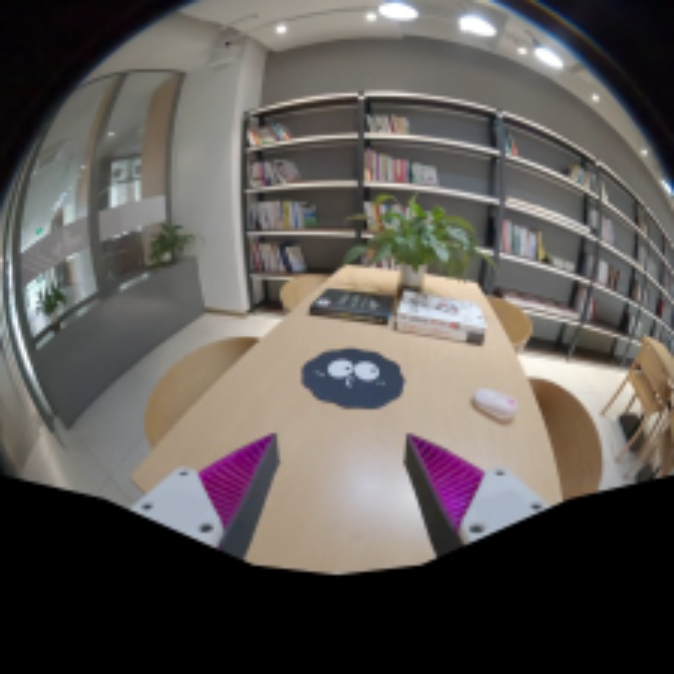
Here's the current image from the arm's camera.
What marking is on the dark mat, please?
A cartoon face with big white eyes
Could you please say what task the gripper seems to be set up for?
Possibly moving the mouse onto the mat
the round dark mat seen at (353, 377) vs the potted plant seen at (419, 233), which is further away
The potted plant.
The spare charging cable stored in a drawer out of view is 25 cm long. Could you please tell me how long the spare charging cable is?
The spare charging cable is 25 cm long.
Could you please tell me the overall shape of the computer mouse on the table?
A rounded oval
